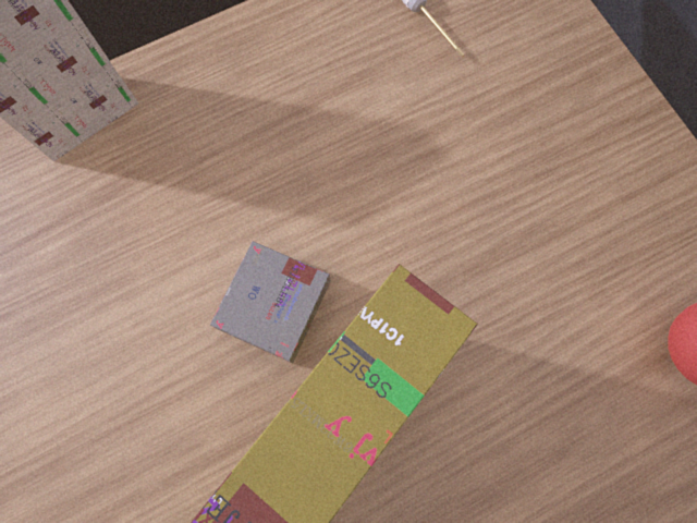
Question: What's the depth of the box at (x=271, y=302) in this frame? [m] Return JSON.
Answer: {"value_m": 0.455}

Question: What's the depth of pixel (x=97, y=107) in this frame? [m] Return JSON.
Answer: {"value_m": 0.501}

Question: What's the depth of pixel (x=521, y=267) in this frame? [m] Return JSON.
Answer: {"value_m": 0.494}

Question: What's the depth of pixel (x=191, y=75) in this frame? [m] Return JSON.
Answer: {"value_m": 0.543}

Question: What's the depth of pixel (x=345, y=426) in this frame? [m] Return JSON.
Answer: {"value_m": 0.281}

Question: What's the depth of pixel (x=43, y=124) in this frame? [m] Return JSON.
Answer: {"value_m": 0.474}

Question: Which of pixel (x=562, y=177) and pixel (x=74, y=29) is at the front, depth-wise? Return JSON.
Answer: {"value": "pixel (x=74, y=29)"}

